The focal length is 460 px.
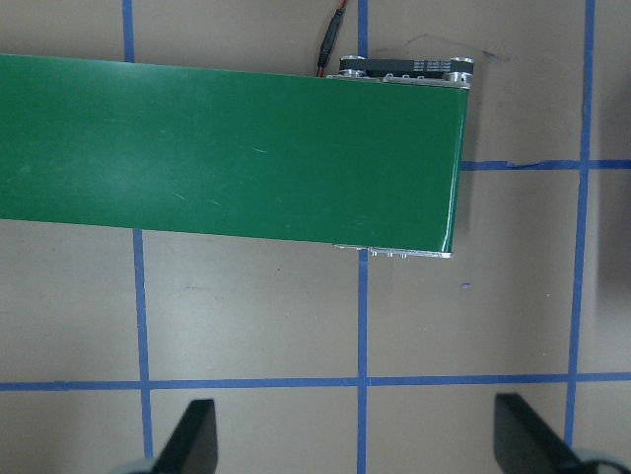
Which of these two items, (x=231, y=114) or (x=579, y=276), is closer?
(x=231, y=114)

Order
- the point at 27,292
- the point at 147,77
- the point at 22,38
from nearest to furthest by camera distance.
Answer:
1. the point at 147,77
2. the point at 22,38
3. the point at 27,292

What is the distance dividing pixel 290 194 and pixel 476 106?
227mm

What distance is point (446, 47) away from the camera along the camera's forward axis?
47.7cm

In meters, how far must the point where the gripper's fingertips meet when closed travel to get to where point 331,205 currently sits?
0.276

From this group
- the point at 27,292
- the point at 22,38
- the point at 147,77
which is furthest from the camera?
the point at 27,292

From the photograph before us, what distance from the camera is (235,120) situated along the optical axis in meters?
0.415

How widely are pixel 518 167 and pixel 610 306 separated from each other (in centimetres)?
19.2

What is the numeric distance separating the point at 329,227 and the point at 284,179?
0.061 m

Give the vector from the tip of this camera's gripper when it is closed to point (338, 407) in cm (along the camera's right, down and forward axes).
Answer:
(0.9, 13.8, 36.1)

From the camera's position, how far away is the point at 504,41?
0.477 meters

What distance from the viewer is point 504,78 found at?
0.481 metres

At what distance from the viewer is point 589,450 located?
0.532 metres

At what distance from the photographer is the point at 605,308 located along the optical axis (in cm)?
51.2

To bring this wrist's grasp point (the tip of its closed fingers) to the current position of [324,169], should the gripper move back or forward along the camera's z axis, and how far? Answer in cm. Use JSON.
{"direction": "forward", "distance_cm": 26.0}

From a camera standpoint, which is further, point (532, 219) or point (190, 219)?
point (532, 219)

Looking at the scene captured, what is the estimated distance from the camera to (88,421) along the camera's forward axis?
0.518 m

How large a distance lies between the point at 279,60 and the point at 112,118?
17.6cm

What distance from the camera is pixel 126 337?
507 millimetres

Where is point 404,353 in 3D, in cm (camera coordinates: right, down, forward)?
(9.4, 13.4, 51.4)

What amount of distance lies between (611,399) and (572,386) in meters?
0.051

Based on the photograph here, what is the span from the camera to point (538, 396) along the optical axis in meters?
0.523

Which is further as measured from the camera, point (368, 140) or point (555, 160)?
point (555, 160)

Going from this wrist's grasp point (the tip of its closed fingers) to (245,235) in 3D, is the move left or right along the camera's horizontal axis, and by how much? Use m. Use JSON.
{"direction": "left", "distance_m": 0.081}

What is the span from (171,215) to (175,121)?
0.280ft

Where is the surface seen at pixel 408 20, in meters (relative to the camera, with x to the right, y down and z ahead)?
(0.091, -0.222, 0.473)

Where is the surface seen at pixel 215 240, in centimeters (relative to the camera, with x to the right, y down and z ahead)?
(-11.6, 0.7, 49.6)
